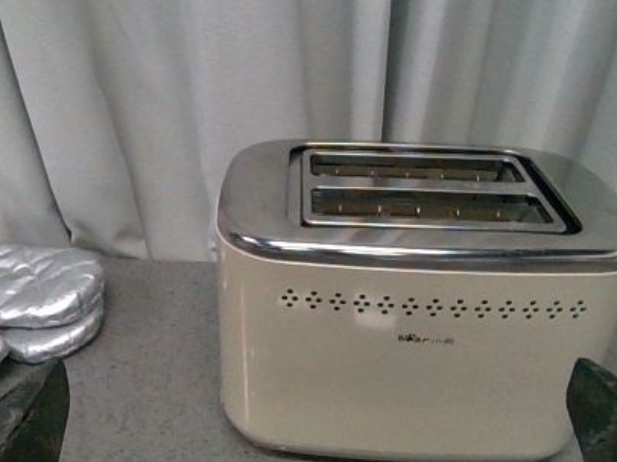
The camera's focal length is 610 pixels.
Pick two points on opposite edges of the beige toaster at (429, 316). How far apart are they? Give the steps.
Actual span ≈ 22.2 cm
Edge pixels: (424, 461), (435, 147)
Span in the image = √((435 - 424)² + (461 - 147)²) = 314 px
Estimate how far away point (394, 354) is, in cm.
35.7
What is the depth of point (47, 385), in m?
0.090
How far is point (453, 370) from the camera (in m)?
0.361
